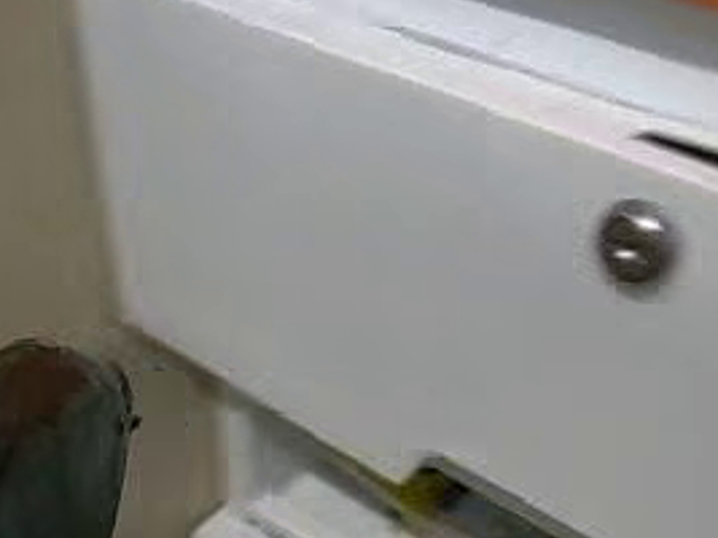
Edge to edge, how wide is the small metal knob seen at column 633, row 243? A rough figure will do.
Around 2 centimetres.

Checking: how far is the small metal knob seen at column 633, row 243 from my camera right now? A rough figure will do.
Around 24 centimetres.

